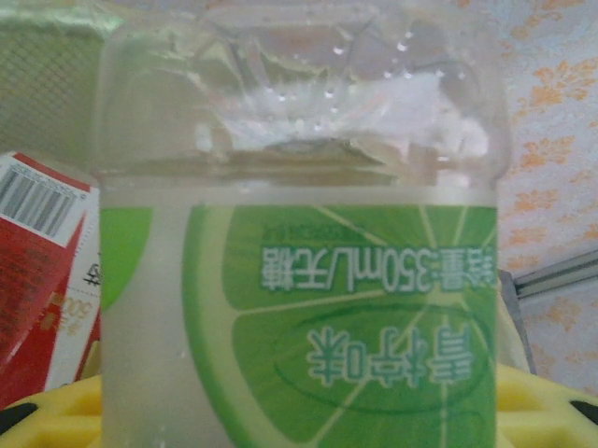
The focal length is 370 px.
- Is the red carton at (42, 271) higher or lower than the gripper's aim point in the wrist camera, and by what distance, in inches?
- up by 0.4 inches
- Find: distance between gripper tips and the lime-label bottle at (299, 308). Answer in inches.
- approximately 1.9 inches
- What's the lateral misalignment of the red carton at (42, 271) relative to the jaws, in inches?
- left by 3.2 inches
- How far ahead along the tool axis is the red carton at (42, 271) from the TCP, in inches?
- approximately 1.0 inches
